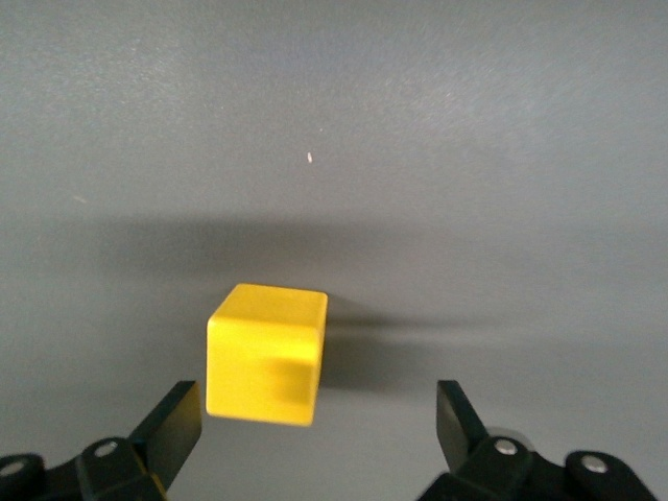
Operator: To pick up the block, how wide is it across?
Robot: 4.8 cm.
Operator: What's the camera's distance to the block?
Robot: 17.0 cm.
